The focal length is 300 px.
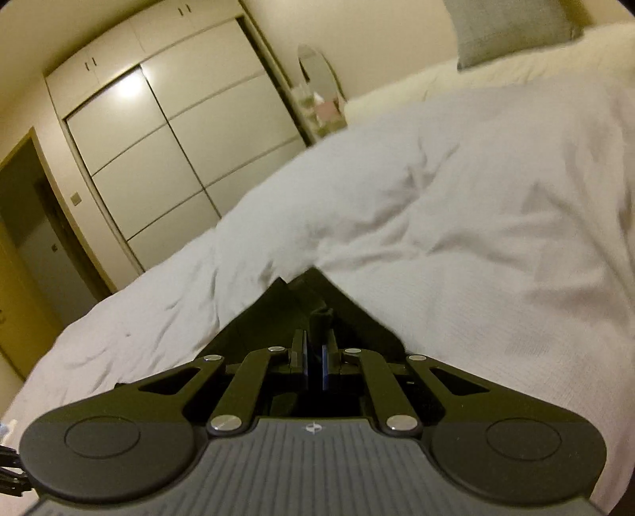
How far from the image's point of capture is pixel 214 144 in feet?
6.64

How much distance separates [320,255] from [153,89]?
90.78 inches

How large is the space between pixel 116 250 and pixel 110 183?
54.2 centimetres

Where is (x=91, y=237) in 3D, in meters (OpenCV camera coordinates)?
(-1.859, -0.295, 1.888)

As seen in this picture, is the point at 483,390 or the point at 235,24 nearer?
the point at 483,390

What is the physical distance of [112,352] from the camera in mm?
570

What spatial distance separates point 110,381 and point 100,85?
7.975 feet

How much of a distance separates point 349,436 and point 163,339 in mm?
540

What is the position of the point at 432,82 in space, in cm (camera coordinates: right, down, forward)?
(36.6, -62.6, 78.5)

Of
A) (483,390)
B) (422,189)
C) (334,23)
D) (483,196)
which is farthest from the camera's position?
(334,23)

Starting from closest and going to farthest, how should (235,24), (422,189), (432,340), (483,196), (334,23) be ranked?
(432,340)
(483,196)
(422,189)
(334,23)
(235,24)

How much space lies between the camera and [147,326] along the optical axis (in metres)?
0.59

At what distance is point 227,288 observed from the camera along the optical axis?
0.49 meters

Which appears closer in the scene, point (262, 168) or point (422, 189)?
point (422, 189)

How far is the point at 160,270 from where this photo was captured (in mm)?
1047

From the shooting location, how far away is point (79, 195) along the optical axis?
175.0cm

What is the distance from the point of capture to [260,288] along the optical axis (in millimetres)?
433

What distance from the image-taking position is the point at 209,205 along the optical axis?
2158 mm

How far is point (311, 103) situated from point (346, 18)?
84.5 cm

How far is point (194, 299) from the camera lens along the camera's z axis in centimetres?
58.0

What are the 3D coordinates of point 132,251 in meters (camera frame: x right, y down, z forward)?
(-1.525, -0.175, 2.066)

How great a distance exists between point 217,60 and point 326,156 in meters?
1.94

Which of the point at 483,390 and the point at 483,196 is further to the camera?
the point at 483,196
